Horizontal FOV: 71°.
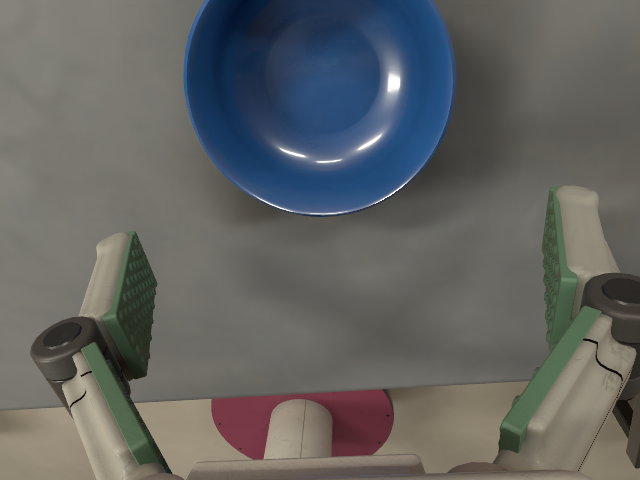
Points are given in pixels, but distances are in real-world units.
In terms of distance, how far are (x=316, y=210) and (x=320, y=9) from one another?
0.211 feet

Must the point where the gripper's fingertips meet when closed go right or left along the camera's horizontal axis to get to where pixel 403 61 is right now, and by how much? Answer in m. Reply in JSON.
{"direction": "right", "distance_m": 0.022}

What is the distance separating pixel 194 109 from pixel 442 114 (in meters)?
0.075

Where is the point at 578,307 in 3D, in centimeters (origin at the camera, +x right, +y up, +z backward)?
(6.3, -1.6, -10.9)

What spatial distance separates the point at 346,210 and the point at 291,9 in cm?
6.7

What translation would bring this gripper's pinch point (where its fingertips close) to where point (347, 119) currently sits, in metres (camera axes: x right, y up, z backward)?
(0.004, 0.043, -0.004)

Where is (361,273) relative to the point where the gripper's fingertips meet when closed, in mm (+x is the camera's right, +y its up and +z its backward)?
(14, -16, -48)

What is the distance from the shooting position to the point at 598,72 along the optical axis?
0.156 m

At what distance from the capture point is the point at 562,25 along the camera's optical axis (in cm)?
14.9

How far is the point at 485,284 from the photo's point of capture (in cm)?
20.6

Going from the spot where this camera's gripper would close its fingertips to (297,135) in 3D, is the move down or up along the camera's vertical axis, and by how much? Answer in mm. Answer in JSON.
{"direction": "up", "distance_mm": 38}

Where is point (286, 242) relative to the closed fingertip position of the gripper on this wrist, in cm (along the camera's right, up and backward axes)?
(-2.0, -0.2, -4.2)

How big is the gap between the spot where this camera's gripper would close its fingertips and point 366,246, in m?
0.043

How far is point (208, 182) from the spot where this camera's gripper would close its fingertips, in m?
0.063

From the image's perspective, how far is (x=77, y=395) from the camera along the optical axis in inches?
4.12

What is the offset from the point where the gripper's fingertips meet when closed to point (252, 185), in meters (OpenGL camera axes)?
(-0.028, 0.018, 0.007)

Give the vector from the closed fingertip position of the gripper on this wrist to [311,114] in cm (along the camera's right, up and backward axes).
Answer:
(-0.9, 4.5, -0.4)

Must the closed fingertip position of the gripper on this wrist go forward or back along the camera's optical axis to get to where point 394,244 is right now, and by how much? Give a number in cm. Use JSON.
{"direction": "forward", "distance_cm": 3.9}

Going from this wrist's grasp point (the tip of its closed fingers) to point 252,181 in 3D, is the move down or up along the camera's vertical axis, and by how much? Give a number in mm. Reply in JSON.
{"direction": "up", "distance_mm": 19}

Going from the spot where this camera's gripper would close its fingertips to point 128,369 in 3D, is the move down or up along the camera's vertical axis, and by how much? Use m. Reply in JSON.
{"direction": "down", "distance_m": 0.038}
